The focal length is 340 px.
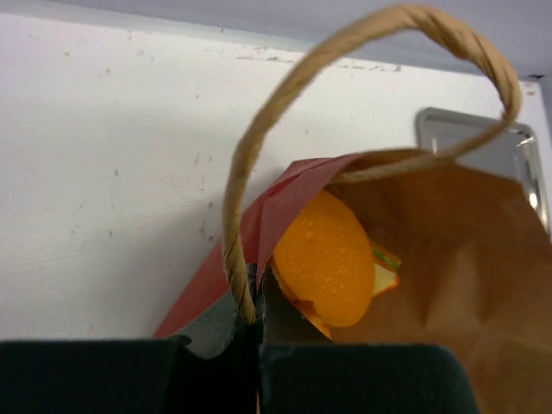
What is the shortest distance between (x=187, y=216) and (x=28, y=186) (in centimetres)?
14.8

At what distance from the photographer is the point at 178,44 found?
0.39m

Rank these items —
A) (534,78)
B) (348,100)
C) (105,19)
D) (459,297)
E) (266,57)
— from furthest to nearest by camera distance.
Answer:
(534,78), (348,100), (266,57), (105,19), (459,297)

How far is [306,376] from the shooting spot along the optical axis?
0.03 metres

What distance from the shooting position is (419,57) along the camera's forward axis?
22.79 inches

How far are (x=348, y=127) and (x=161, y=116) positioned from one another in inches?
10.25

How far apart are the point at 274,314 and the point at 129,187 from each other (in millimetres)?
304

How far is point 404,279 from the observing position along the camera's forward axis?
32.5 cm

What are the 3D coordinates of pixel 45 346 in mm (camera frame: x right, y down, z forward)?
(-24, 14, 33)

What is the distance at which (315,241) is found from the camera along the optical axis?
0.24m

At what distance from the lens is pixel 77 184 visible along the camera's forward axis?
1.071 ft

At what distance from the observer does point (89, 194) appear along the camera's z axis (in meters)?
0.33

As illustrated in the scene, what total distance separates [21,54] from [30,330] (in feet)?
0.85

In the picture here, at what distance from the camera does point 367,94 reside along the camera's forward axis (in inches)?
20.31

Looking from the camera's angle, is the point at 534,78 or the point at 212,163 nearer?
the point at 212,163

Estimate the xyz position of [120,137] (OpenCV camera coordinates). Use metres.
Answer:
(-0.169, -0.075, 0.350)

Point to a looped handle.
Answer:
[285,95]

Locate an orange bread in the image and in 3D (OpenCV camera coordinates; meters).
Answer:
[326,259], at (0.032, 0.035, 0.241)

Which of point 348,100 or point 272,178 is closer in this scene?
point 272,178
